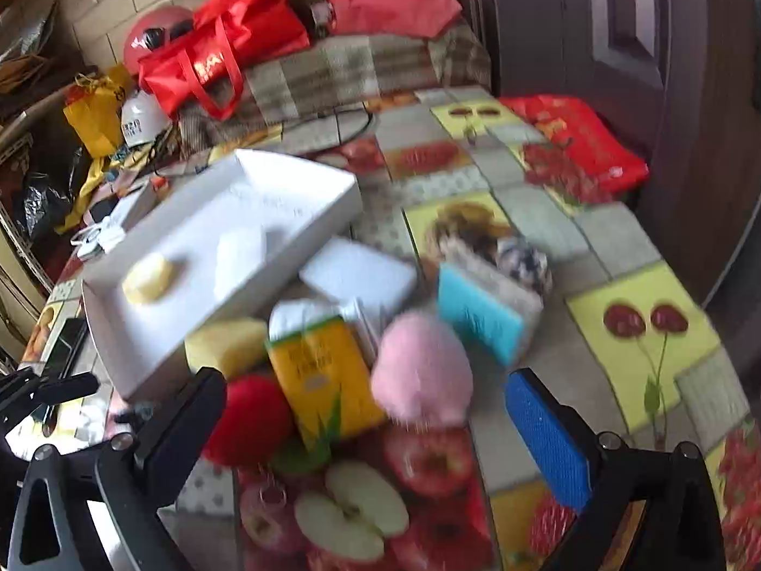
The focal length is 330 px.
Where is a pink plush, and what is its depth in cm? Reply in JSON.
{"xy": [422, 371], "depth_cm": 17.1}
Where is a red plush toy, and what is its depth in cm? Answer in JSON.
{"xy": [256, 423], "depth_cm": 16.3}
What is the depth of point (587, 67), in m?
0.497
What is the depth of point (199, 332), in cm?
22.6
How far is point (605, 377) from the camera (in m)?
0.177
